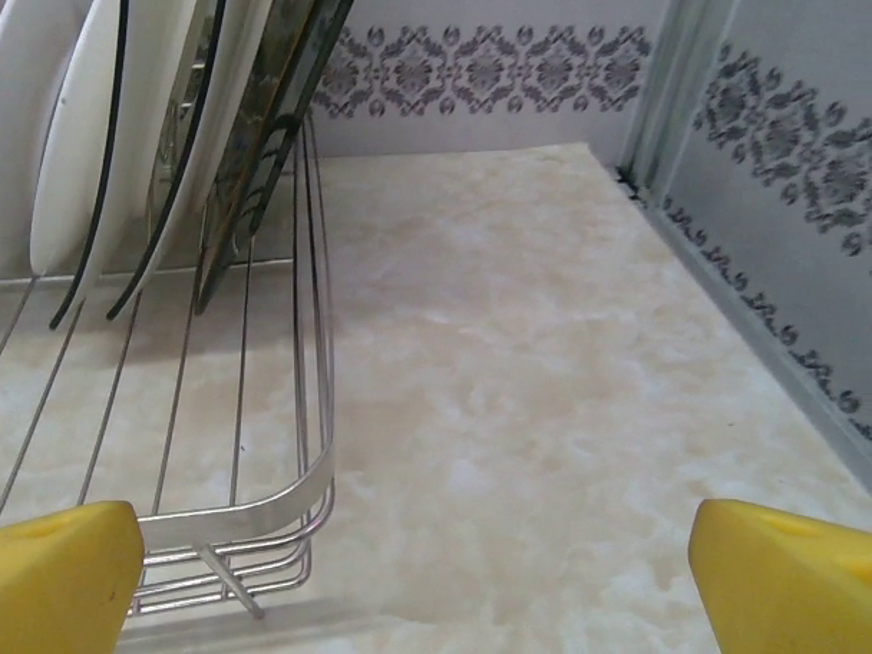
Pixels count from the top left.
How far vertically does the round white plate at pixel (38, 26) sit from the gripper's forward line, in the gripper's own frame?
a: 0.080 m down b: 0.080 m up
b
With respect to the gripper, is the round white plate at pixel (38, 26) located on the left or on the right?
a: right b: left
b
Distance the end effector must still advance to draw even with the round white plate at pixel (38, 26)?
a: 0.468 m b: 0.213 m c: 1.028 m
b
